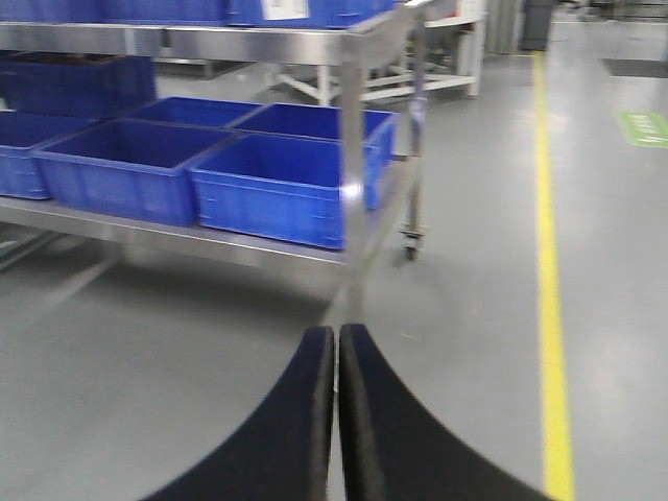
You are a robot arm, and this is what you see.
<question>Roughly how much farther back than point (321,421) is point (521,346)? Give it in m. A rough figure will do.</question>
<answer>1.4</answer>
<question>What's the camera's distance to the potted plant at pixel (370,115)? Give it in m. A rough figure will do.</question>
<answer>Not in this picture.</answer>
